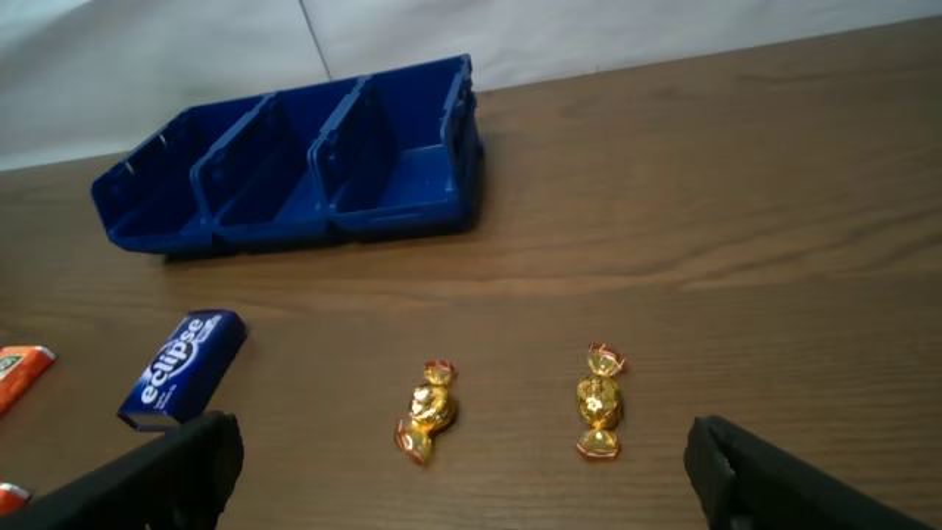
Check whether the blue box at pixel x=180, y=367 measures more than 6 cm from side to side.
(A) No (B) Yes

(A) No

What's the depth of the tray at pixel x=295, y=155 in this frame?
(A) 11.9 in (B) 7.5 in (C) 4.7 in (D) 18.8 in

(D) 18.8 in

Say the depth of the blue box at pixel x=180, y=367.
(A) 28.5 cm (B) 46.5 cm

(A) 28.5 cm

